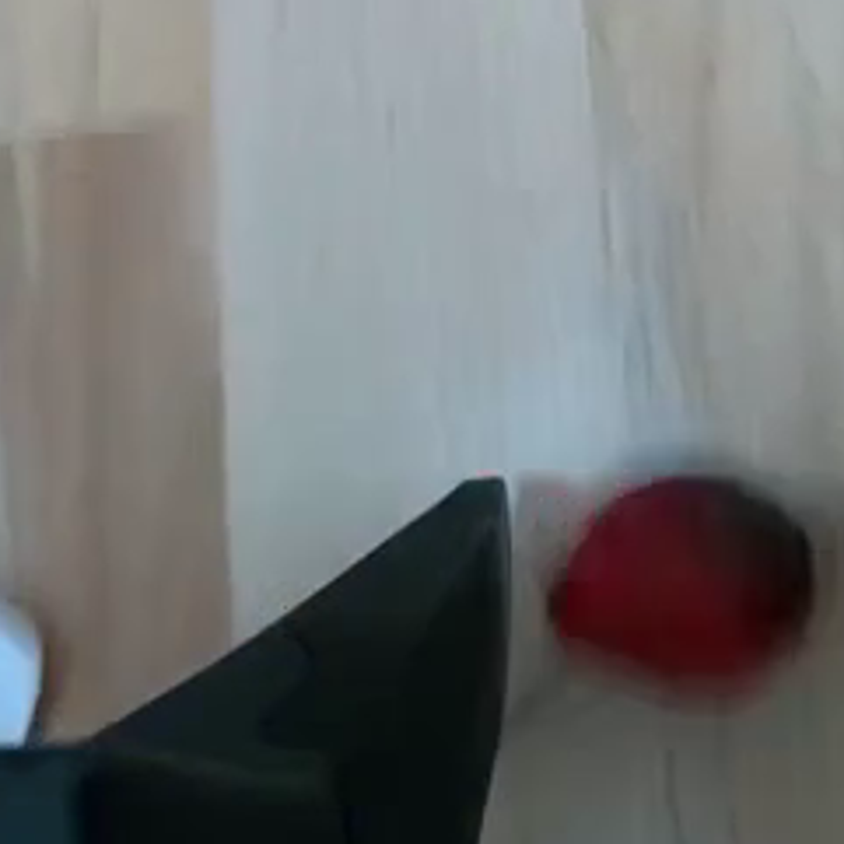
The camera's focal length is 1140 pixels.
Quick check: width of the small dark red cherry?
23 millimetres
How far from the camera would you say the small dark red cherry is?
101 millimetres
